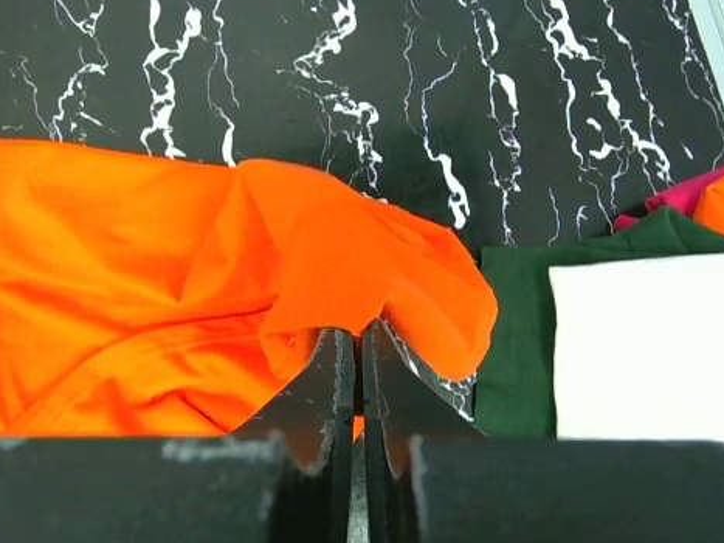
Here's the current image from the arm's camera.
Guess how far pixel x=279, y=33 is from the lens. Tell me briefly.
That's 420 millimetres.
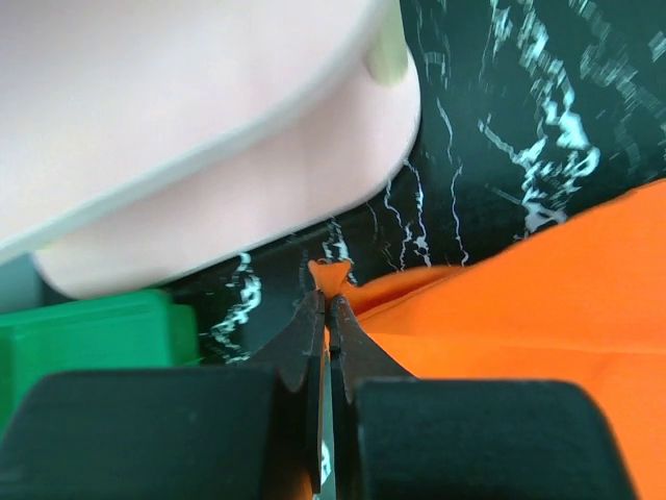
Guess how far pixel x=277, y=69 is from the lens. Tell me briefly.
That's 156 millimetres.
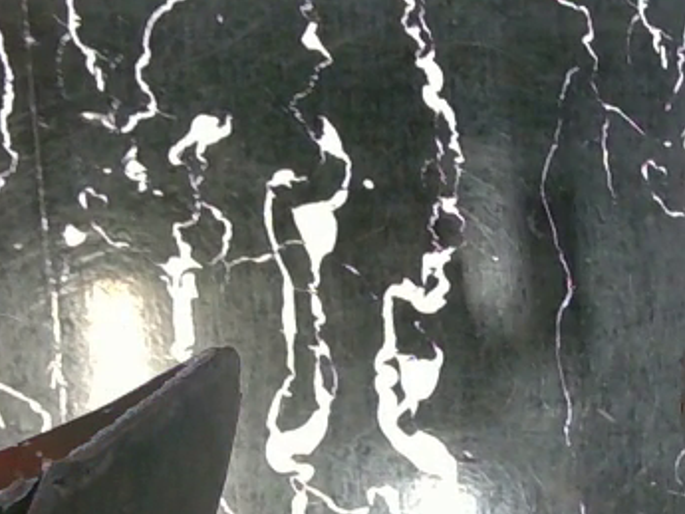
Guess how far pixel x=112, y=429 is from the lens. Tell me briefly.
That's 108 millimetres.
